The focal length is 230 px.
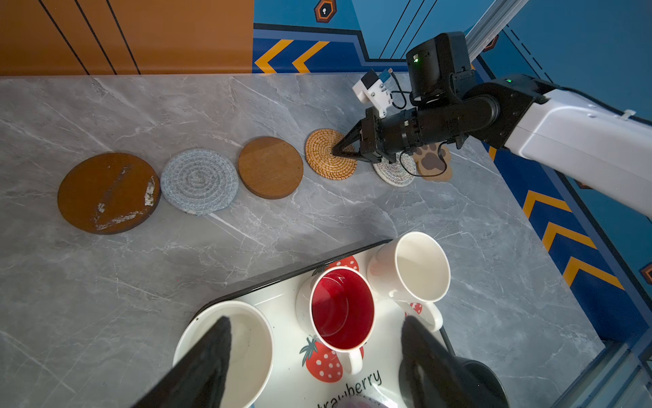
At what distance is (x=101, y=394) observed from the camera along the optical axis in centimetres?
24.4

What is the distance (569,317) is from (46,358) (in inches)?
33.08

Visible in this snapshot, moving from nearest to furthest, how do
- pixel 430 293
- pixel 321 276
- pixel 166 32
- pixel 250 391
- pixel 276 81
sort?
pixel 250 391 < pixel 321 276 < pixel 430 293 < pixel 166 32 < pixel 276 81

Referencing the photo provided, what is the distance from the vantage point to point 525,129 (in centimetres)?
23.9

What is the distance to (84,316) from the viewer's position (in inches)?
10.32

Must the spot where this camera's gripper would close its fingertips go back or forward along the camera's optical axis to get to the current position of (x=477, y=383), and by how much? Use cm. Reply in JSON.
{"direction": "back", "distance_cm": 2.9}

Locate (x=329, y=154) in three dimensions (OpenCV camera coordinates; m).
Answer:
(0.022, -0.082, 0.440)

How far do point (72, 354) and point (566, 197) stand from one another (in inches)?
35.57

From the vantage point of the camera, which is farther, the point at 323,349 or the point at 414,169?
the point at 414,169

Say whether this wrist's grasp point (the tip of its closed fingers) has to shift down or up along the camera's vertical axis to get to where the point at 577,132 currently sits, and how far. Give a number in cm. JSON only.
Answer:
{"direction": "up", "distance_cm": 10.9}

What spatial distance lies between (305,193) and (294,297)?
0.522 ft

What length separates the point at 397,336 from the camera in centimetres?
35.2

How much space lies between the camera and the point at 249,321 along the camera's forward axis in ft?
0.724

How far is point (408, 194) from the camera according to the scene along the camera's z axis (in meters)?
0.467

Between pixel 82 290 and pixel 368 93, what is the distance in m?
0.468

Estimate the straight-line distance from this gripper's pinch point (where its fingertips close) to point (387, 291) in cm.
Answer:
25.1

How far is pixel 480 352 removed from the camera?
38.5 cm

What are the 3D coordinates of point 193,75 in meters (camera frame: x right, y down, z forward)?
(-0.231, -0.216, 0.426)

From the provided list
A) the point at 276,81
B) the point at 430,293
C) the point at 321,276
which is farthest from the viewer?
the point at 276,81

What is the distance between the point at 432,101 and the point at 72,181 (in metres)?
0.497

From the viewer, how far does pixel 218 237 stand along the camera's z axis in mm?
335

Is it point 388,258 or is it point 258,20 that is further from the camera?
point 258,20

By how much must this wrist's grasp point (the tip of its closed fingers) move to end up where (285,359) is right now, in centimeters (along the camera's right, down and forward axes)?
(-4.2, 14.4, 20.5)

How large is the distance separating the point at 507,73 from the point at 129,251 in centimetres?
87.1

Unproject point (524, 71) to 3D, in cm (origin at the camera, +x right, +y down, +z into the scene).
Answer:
(50.4, -29.2, 55.8)

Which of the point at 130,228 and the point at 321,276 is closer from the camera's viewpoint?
the point at 321,276

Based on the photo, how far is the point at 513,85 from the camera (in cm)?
25.2
